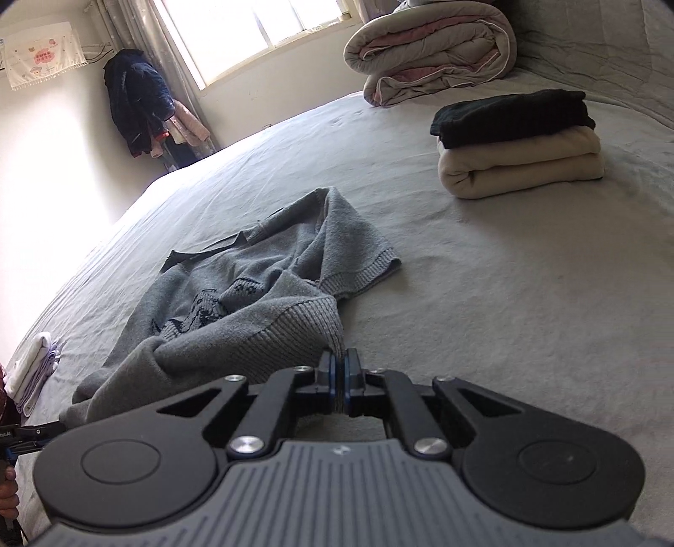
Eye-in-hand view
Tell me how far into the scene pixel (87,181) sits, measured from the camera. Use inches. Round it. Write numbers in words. sixty-six inches
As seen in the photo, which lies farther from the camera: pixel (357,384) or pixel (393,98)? pixel (393,98)
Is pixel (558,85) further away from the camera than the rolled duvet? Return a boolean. false
